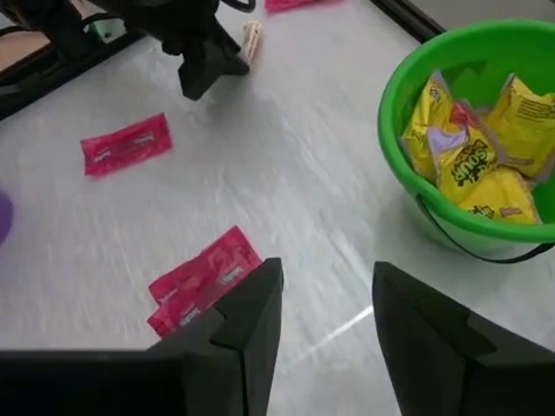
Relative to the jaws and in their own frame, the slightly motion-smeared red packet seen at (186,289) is 12cm to the left, 15cm down and 22cm forward.
